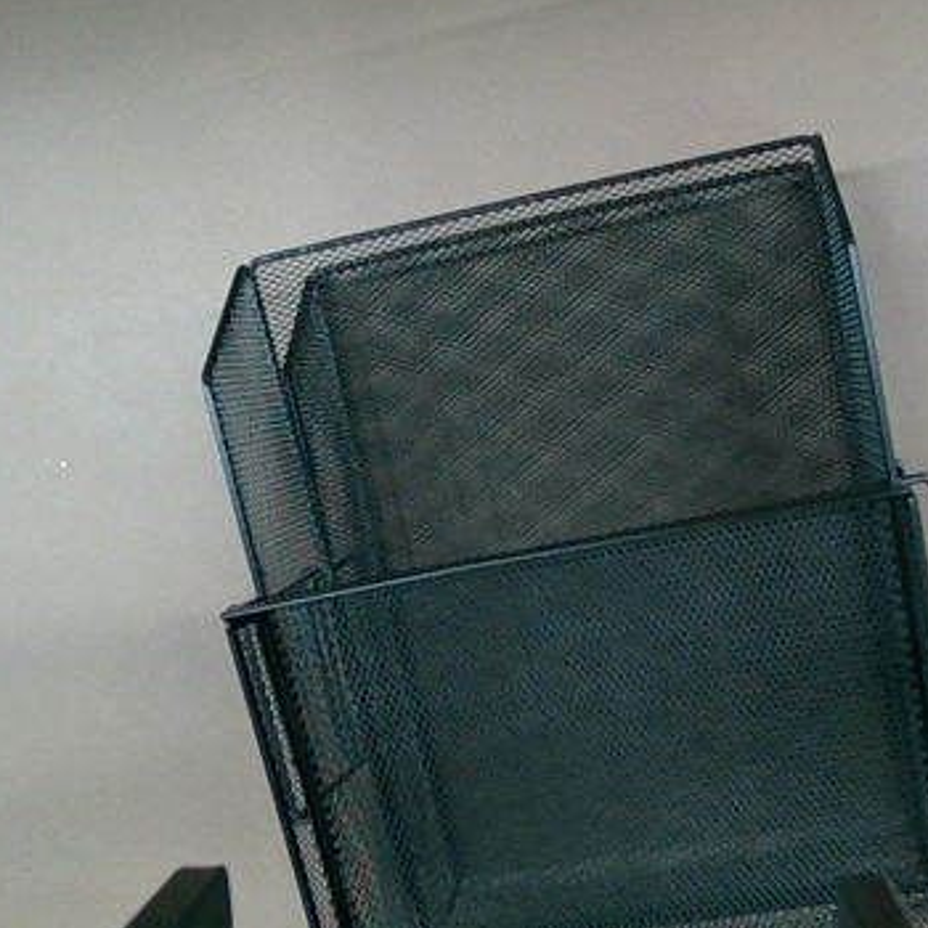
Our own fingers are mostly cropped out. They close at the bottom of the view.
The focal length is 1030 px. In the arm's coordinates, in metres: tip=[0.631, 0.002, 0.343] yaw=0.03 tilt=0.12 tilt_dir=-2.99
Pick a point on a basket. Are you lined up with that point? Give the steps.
Basket: pixel (589, 640)
Going straight down, the gripper lands at: (662, 557)
Error right in the picture ≈ -0.036 m
Error up in the picture ≈ -0.042 m
Picture right, in the arm's axes = (cos(yaw), sin(yaw)) = (cos(0.03), sin(0.03)) = (1.000, 0.030)
Picture up, in the arm's axes = (-sin(yaw), cos(yaw)) = (-0.030, 1.000)
Move = error right × picture right + error up × picture up = -0.036 × (1.000, 0.030) + (-0.042) × (-0.030, 1.000) = (-0.035, -0.043) m
Target = tip + move = (0.631, 0.002) + (-0.035, -0.043) = (0.596, -0.041) m
Distance to move = √((-0.035)² + (-0.043)²) = 0.055 m
Lined up (within 0.02 m)? 0.055 ≥ 0.02, so no
